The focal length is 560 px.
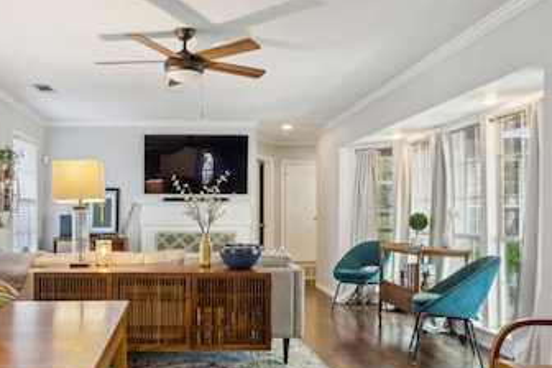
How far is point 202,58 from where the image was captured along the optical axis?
3994 millimetres

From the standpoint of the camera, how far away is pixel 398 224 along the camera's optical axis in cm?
698

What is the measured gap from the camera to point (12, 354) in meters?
1.37

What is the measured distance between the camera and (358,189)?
7.76 meters

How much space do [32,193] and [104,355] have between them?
6.27 metres

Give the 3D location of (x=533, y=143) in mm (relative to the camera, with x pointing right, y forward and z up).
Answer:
(1873, 4569, 285)

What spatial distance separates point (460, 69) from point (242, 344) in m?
2.68

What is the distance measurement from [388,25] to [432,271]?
2877 millimetres

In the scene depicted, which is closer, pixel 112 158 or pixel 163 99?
pixel 163 99

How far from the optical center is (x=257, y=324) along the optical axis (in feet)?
12.3

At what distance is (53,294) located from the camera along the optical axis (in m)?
3.54

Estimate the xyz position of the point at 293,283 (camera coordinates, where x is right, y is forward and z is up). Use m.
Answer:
(0.11, 4.14, -0.73)

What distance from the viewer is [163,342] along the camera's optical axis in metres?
3.62

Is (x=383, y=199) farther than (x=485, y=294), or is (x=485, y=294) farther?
(x=383, y=199)

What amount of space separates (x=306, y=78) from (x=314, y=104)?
137 cm

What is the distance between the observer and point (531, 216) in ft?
14.6

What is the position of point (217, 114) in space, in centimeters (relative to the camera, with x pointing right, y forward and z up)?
(-80, 754, 93)

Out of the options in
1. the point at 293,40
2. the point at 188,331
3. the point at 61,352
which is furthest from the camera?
the point at 293,40

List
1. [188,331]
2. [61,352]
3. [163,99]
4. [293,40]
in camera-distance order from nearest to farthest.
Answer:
[61,352], [188,331], [293,40], [163,99]

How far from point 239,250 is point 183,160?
431 centimetres

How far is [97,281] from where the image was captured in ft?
11.7

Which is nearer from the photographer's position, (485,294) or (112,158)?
(485,294)

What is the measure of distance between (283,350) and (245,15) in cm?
257
